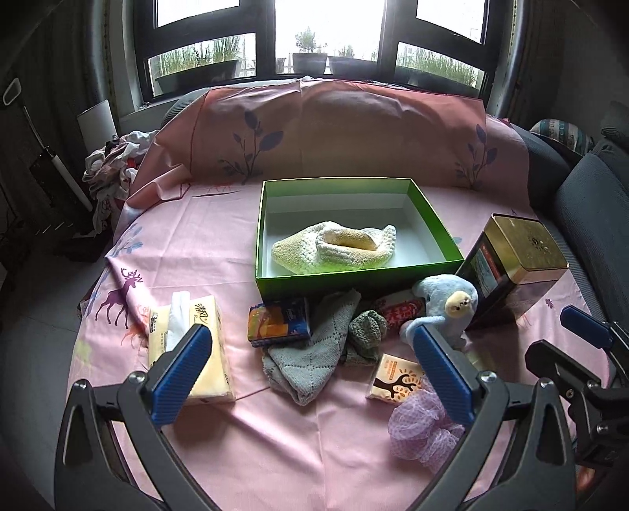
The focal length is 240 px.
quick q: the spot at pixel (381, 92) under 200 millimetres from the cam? no
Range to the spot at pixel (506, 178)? Its depth is about 518 millimetres.
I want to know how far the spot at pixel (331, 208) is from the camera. Estimated at 441 millimetres.
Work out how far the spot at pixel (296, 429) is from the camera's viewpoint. Depth: 209 millimetres.
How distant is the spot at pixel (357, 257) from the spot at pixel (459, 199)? Straight line: 397 millimetres.
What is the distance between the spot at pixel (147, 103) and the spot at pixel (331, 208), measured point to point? 1143 millimetres or so.
